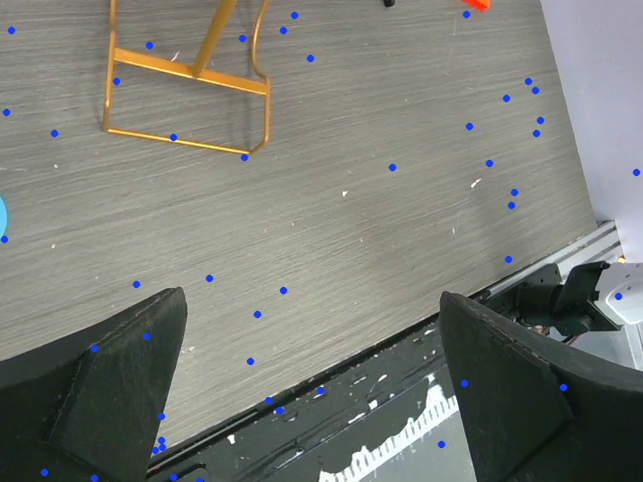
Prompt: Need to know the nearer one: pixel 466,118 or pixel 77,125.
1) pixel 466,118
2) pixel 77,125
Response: 2) pixel 77,125

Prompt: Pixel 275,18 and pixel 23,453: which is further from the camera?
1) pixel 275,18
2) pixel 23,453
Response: 1) pixel 275,18

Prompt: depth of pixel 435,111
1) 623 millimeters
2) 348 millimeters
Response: 1) 623 millimeters

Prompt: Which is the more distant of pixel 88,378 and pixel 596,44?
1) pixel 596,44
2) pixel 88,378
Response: 1) pixel 596,44

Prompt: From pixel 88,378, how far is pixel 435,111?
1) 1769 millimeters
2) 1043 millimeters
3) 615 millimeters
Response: 3) 615 millimeters

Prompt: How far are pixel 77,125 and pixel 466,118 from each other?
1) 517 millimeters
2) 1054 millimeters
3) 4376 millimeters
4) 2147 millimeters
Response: 1) 517 millimeters

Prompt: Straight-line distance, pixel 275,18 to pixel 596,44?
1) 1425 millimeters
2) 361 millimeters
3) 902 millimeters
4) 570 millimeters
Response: 4) 570 millimeters

